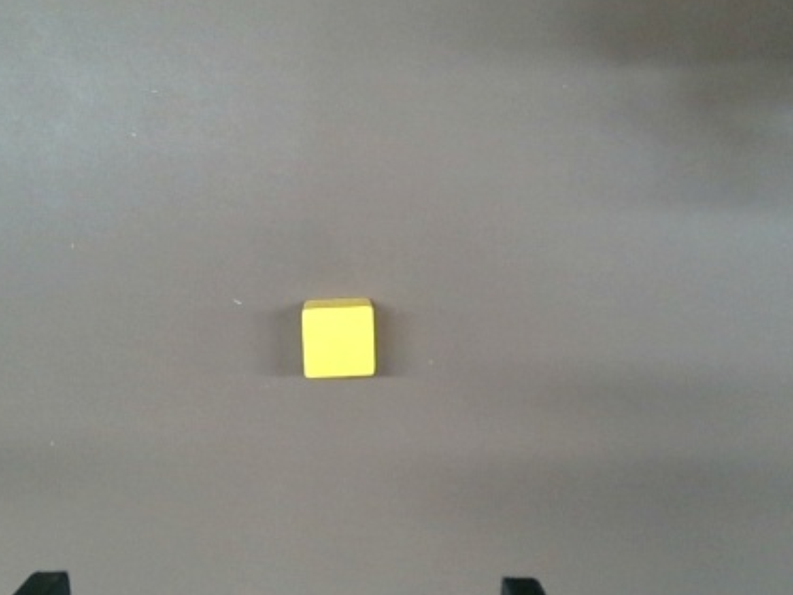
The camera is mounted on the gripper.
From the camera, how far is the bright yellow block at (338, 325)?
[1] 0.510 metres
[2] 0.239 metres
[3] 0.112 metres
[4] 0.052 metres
[1] 0.510 metres
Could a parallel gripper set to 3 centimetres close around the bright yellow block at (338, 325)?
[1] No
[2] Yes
[1] No
